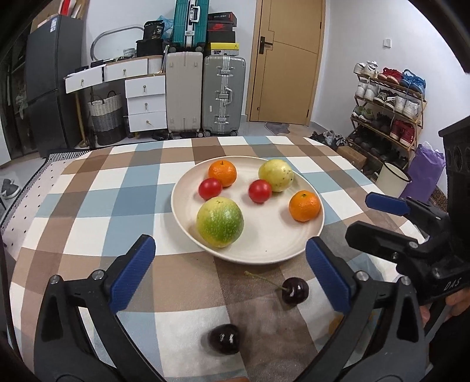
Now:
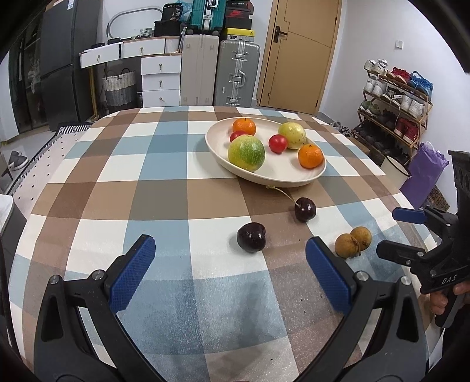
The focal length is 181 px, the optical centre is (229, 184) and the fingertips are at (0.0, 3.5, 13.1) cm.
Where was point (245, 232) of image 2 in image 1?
[216, 334]
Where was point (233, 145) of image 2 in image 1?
[200, 217]
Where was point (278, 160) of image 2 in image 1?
[263, 214]
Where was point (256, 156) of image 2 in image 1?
[229, 231]
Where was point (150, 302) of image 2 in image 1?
out of view
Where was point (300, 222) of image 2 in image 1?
[288, 305]
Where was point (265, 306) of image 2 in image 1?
out of view
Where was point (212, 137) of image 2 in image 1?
[181, 194]
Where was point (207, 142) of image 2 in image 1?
[172, 207]
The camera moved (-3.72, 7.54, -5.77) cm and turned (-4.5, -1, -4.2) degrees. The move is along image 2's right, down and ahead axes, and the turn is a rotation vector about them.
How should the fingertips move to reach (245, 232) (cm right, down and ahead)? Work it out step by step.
Same point in image 1: (216, 334)
Lens distortion: too large to triangulate
Estimated depth ≈ 18.2 cm
Right of the camera ≈ 1.6 cm
Down from the camera ≈ 5.0 cm
From the fingertips = (right, down, depth) − fingertips = (1.6, 5.0, 18.2) − (0.0, 3.5, 13.1) = (1.6, 1.5, 5.1) cm
Between the fingers? no
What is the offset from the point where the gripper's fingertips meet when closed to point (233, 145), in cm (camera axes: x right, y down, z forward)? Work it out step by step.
Same point in image 1: (200, 217)
Lens distortion: small
With the camera's turn undone = (200, 217) rotated by (4.5, 1, 4.2) degrees = (202, 200)
Disparity in y = 200 − 145 = 55 px
Pixels from centre = 200 − 184 = 16 px
Depth = (focal length × move down − pixels from centre × move ahead) ÷ disparity = (181 × 7.54 − 16 × (-5.77)) ÷ 55 = (1364.74 − (-92.32)) ÷ 55 = 1457.06 ÷ 55 = 26.5 cm
Right of the camera = (x − centre x) × depth ÷ focal length = (233 − 229) × 26.5 ÷ 181 = 0.6 cm
Down from the camera = (y − centre y) × depth ÷ focal length = (145 − 184) × 26.5 ÷ 181 = -5.7 cm
From the fingertips = (right, down, depth) − fingertips = (0.6, -5.7, 26.5) − (0.0, 3.5, 13.1) = (0.6, -9.2, 13.4) cm
Between the fingers? no
